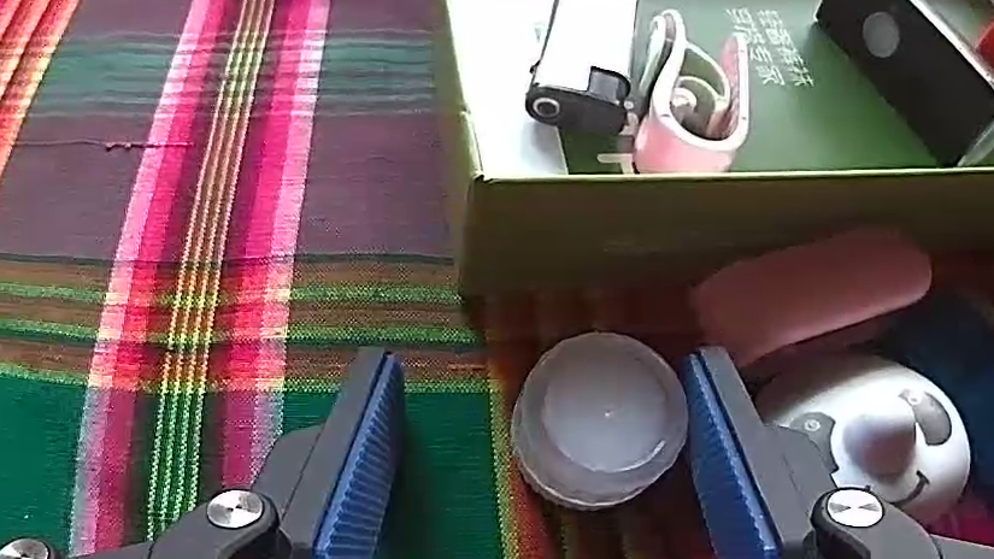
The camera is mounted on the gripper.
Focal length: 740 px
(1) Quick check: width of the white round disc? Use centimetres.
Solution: Approx. 3.0 centimetres
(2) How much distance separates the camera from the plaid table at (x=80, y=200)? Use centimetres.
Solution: Approx. 13.9 centimetres
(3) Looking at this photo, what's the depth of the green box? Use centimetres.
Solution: Approx. 12.7 centimetres
